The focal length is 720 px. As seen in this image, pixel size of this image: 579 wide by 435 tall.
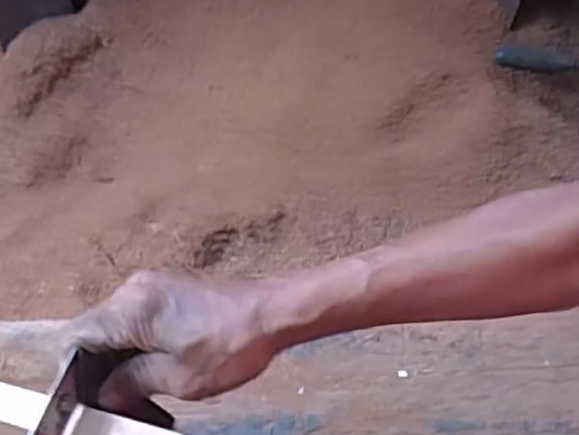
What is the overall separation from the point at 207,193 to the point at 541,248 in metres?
0.734

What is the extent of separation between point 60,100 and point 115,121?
0.085 metres

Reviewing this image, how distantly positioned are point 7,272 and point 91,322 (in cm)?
76.2

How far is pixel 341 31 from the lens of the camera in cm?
112.4

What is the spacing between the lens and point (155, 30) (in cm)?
117.9

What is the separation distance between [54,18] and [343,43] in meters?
0.428

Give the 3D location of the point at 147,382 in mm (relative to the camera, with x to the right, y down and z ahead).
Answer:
(-84, 101, 456)

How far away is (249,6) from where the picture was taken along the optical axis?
3.753 ft

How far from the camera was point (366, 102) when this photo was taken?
1.100 meters

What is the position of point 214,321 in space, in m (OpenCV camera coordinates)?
(-0.042, 0.062, 0.437)

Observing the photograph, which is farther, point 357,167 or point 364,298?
point 357,167

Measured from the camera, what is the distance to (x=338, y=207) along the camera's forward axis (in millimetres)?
1070

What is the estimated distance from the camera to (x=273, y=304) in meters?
0.445

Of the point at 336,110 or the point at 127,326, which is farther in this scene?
the point at 336,110

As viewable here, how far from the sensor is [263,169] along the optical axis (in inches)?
43.29

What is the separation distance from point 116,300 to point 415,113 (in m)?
0.745

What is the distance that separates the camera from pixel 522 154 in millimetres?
1084

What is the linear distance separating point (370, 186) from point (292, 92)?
179 mm

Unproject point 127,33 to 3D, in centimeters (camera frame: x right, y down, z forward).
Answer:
(-23.1, -26.8, 118.9)

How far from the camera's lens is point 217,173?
3.670 feet

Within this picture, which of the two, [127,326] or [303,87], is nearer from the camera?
[127,326]
